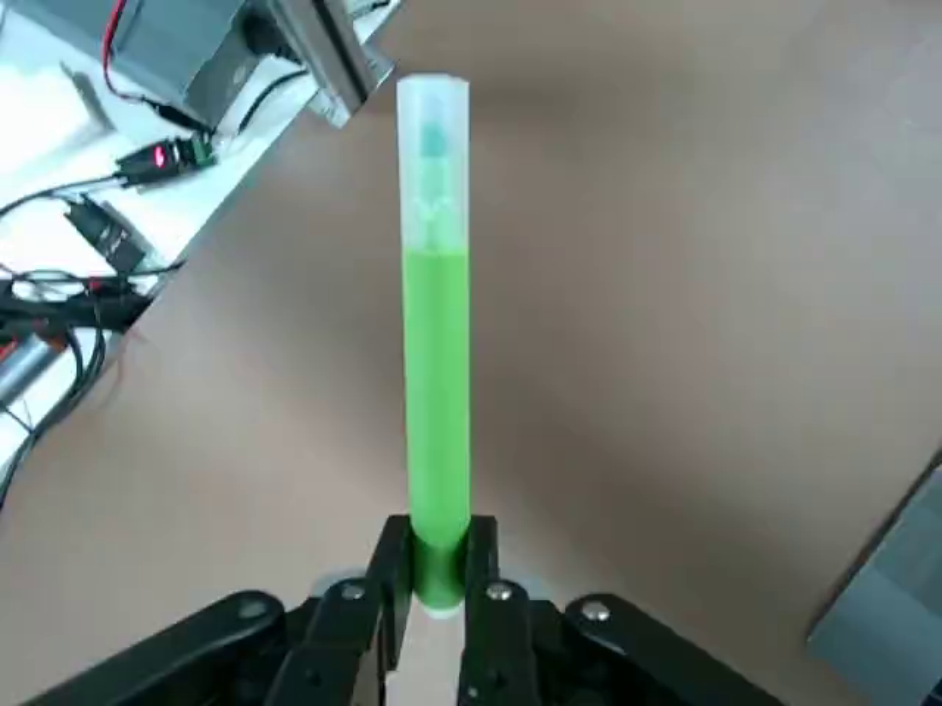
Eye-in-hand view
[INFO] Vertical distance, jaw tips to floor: 32.9 cm
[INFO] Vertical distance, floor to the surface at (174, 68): 5.0 cm
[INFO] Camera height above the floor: 48.7 cm
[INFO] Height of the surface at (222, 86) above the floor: 1.9 cm
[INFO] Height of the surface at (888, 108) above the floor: 0.0 cm
